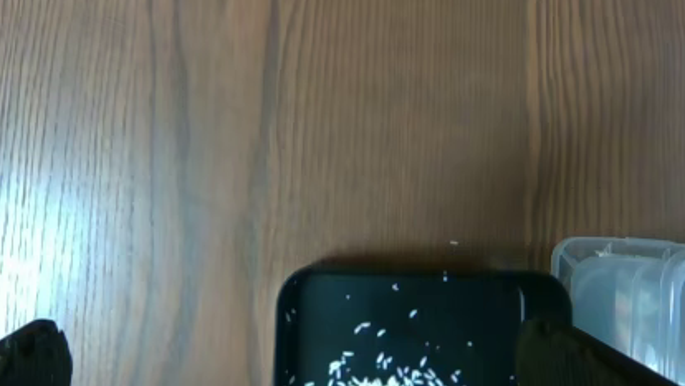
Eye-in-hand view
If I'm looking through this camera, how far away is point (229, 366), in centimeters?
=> That's 35.2 cm.
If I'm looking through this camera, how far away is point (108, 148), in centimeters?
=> That's 34.3 cm.
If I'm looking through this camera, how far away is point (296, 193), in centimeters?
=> That's 36.8 cm.
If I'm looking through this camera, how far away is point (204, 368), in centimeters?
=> That's 34.9 cm.
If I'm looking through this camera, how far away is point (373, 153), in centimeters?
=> That's 38.0 cm.
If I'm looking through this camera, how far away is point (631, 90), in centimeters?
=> That's 42.6 cm.
